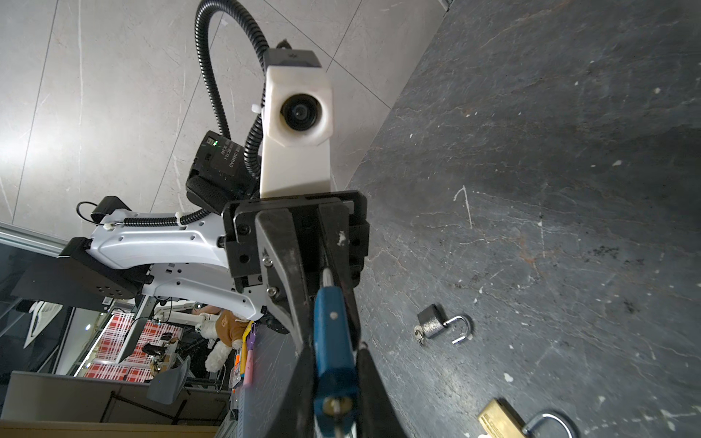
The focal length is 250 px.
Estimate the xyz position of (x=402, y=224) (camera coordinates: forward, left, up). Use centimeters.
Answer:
(44.7, -12.3, -1.0)

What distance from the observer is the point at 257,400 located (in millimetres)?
658

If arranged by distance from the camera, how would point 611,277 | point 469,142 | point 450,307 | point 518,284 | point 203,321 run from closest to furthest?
point 611,277, point 518,284, point 450,307, point 469,142, point 203,321

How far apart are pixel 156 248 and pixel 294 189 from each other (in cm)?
24.8

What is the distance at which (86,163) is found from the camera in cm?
58.4

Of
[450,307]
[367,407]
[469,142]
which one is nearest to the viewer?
[367,407]

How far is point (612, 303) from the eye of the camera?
0.666 feet

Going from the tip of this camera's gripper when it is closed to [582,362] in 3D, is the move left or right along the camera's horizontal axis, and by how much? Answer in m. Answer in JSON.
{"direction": "right", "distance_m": 0.208}

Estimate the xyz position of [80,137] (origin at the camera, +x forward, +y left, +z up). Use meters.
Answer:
(0.561, 0.581, 0.177)

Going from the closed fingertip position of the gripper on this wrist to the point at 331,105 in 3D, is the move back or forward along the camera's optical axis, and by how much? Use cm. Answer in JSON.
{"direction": "forward", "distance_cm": 3.1}

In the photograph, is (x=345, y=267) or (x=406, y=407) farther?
(x=406, y=407)

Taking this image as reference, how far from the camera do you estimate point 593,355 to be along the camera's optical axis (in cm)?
20.1

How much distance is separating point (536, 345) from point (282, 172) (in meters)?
0.276

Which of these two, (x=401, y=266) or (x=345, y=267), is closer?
(x=345, y=267)

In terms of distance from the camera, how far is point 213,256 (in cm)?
30.7

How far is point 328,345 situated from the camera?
0.084 meters

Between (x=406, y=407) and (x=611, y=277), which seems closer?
(x=611, y=277)

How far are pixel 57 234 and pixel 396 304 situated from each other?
33.38 inches

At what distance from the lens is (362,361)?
8.2cm

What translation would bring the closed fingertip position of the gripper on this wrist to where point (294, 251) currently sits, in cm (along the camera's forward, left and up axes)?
(3.6, 2.1, 3.4)

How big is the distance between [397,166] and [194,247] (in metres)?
0.405

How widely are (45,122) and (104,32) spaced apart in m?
0.229

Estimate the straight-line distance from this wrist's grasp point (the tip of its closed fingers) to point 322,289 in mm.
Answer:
25

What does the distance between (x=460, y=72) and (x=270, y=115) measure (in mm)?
485

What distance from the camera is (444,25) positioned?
1.877ft

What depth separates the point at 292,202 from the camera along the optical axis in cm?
16.0

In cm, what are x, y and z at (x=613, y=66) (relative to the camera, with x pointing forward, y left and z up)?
(26.2, -29.8, 15.3)
